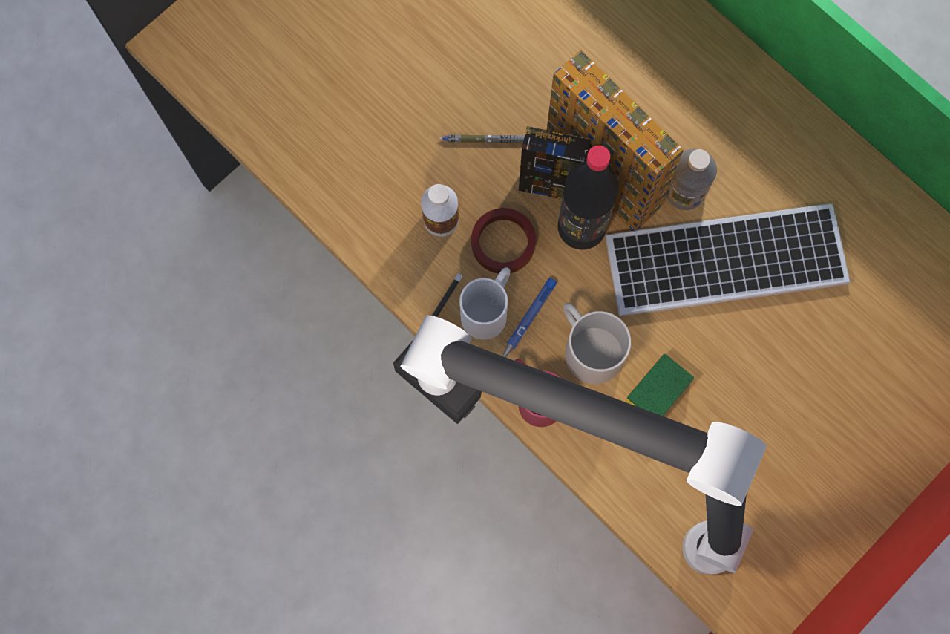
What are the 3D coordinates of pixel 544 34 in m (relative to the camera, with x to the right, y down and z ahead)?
(0.113, -0.459, 2.046)

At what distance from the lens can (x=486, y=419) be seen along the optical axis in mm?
2587

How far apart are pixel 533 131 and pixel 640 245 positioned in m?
0.266

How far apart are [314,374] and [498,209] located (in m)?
0.811

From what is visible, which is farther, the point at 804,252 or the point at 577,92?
the point at 804,252

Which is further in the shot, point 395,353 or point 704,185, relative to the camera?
point 395,353

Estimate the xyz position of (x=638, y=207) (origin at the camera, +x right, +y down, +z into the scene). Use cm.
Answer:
(24.2, -16.2, 186.6)

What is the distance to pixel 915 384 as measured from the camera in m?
1.902

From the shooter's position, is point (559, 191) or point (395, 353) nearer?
point (559, 191)

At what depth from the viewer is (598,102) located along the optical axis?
5.706ft

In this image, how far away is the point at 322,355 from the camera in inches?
103.23

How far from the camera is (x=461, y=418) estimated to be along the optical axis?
5.138 feet

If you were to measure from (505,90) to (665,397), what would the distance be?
559 mm

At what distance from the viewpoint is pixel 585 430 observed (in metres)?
1.301

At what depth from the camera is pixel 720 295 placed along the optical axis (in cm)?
192.3

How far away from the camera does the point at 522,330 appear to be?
6.271 ft

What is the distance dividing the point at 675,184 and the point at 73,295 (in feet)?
4.542

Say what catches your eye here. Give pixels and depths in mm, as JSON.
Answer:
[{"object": "pencil", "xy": [447, 295], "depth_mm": 1932}, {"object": "bottle", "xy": [588, 200], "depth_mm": 1761}]
